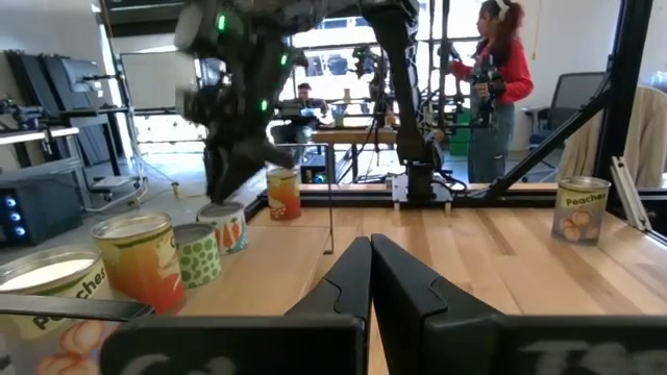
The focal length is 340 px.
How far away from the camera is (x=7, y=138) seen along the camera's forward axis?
2.450m

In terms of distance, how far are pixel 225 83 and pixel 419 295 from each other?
359 mm

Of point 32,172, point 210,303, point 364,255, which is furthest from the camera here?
point 32,172

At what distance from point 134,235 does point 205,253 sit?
0.101 metres

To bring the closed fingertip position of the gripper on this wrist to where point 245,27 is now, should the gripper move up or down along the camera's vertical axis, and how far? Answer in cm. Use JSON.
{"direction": "up", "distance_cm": 19.2}

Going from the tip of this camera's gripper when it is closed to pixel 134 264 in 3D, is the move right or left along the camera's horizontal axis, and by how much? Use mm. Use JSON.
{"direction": "left", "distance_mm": 191}

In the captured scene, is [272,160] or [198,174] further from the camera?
[198,174]

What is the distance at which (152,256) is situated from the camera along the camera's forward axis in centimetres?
30.7

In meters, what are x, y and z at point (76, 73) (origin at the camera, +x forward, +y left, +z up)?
(3.514, 2.742, 1.236)

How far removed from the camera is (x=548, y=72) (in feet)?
12.310

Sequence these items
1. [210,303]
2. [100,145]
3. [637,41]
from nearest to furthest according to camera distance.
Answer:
[210,303], [637,41], [100,145]

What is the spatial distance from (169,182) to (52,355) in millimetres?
3834

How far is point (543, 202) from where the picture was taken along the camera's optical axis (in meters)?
0.700

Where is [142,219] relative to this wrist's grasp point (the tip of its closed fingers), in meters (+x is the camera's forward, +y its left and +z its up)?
(0.224, 0.204, -0.009)

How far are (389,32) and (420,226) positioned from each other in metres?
0.355

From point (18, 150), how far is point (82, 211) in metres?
0.720

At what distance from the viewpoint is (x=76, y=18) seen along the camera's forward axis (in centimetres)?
386.7

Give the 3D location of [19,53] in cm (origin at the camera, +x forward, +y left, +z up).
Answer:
(334.0, 316.9, 136.9)

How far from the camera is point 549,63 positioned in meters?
3.734

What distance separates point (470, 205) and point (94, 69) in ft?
14.436

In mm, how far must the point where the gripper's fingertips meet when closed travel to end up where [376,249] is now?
16

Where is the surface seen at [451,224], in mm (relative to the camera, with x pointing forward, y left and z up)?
(641, -219, -64)

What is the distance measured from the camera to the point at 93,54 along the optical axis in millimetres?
4015

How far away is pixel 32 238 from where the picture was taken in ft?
8.307

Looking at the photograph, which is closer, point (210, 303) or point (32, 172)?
point (210, 303)

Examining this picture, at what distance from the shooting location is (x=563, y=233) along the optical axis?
0.544 metres

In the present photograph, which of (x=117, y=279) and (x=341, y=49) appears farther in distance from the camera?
(x=341, y=49)
